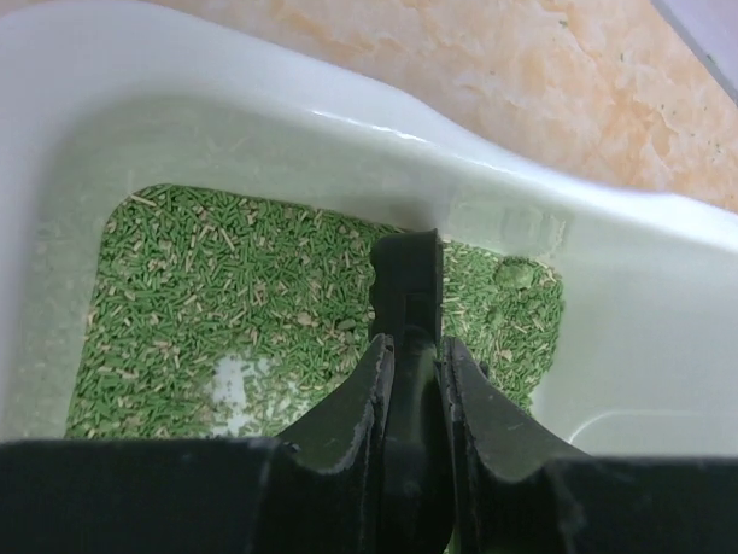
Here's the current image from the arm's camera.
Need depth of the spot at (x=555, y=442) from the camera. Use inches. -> Approx. 3.2 inches
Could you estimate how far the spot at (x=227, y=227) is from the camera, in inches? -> Approx. 9.5 inches
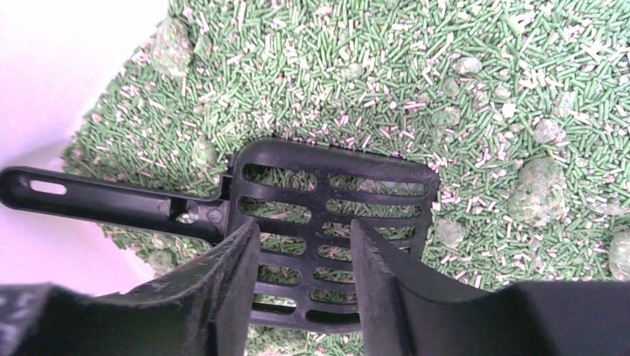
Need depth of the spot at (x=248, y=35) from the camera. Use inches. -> Approx. 5.8 inches
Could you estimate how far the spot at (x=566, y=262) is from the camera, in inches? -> Approx. 6.6 inches
